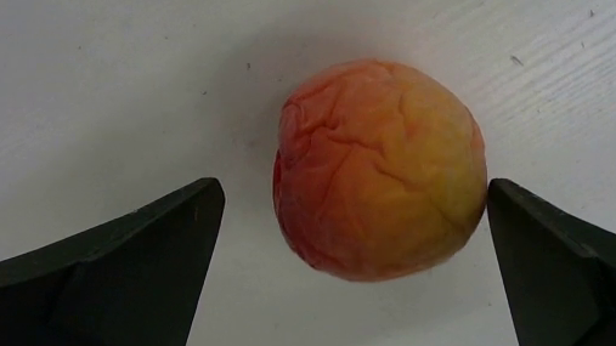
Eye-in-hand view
Query: 3 cm of clearance, enough for the fruit?
[A] Yes [B] No
Result: [B]
Query: How far back from the lens is the fruit?
[A] 25.7 cm [B] 11.9 cm
Result: [B]
